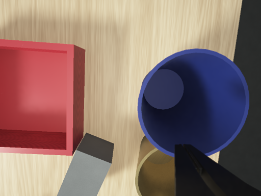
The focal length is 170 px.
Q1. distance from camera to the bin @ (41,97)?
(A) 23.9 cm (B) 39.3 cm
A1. (A) 23.9 cm

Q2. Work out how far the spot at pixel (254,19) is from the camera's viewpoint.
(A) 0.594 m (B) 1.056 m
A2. (B) 1.056 m

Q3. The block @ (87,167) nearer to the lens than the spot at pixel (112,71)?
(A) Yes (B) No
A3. (A) Yes

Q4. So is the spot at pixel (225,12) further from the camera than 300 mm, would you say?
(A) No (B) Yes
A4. (A) No

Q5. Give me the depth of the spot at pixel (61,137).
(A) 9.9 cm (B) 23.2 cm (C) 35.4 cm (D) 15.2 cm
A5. (B) 23.2 cm

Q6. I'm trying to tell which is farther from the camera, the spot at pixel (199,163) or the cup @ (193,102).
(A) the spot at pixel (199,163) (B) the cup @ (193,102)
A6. (B) the cup @ (193,102)

